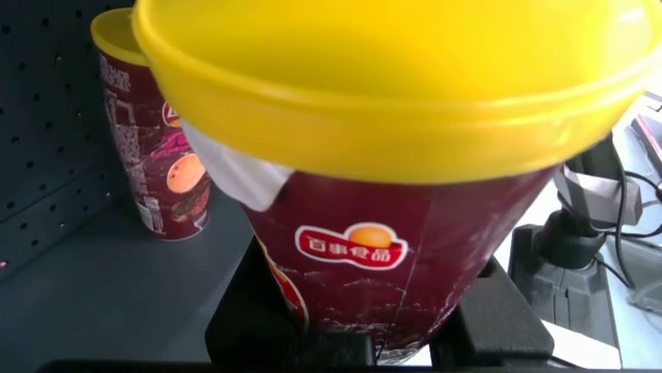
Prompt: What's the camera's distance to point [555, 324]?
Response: 16.6 inches.

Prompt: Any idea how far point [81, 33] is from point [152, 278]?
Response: 8.0 inches.

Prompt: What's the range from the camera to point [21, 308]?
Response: 10.3 inches.

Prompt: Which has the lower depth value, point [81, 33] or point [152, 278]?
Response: Point [81, 33].

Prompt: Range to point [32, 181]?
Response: 10.6 inches.

